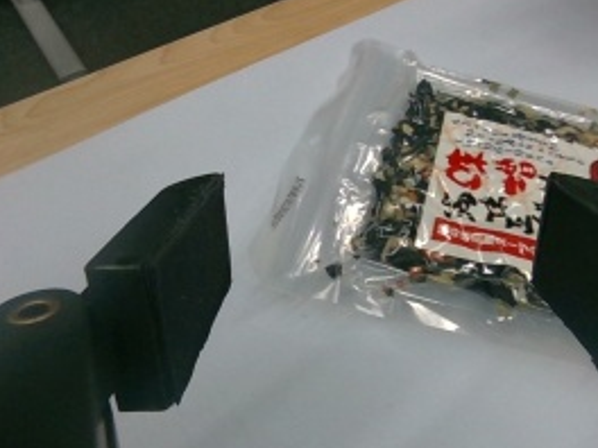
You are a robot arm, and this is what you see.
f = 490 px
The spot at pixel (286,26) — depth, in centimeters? roughly 37.8 cm
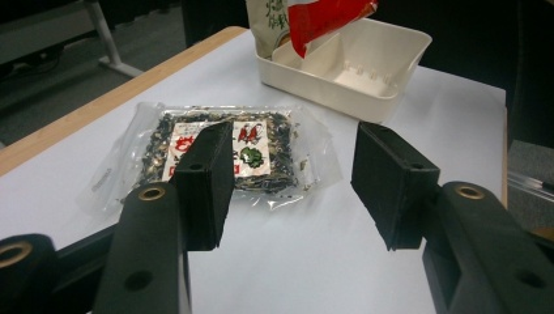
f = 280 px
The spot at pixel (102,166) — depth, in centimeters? roughly 32.9 cm
